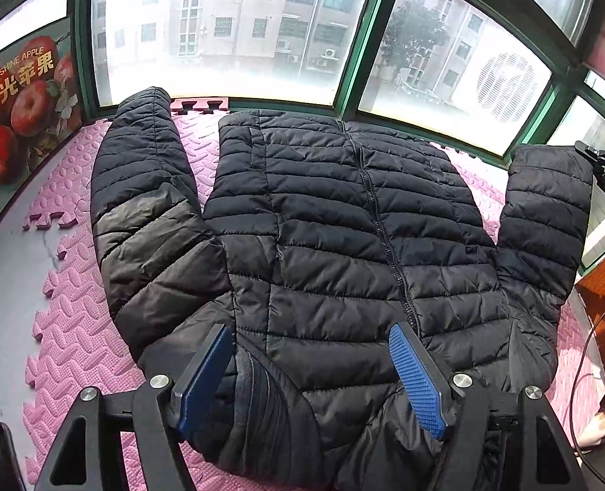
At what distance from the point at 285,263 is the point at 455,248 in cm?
24.0

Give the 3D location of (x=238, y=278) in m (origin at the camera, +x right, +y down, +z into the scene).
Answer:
(-0.051, 0.026, 0.211)

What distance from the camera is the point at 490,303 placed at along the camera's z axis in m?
0.263

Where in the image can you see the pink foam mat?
[73,323]

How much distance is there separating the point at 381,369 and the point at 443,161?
0.448 metres

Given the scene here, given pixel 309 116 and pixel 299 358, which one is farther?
pixel 309 116

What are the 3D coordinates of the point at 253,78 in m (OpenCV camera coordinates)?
(-0.107, -0.357, 0.494)

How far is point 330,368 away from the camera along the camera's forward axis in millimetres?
188

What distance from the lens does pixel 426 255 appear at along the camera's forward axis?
30.3 centimetres

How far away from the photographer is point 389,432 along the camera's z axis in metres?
0.160

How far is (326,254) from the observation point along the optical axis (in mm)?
246

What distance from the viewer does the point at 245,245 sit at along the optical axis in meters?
0.231

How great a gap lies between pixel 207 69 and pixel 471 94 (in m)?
0.652

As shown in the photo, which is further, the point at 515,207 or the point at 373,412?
the point at 515,207

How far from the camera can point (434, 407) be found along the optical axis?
61 millimetres

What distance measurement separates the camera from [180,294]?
188 millimetres

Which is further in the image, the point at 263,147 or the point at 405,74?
the point at 405,74

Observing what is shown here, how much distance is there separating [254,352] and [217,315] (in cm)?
3.8
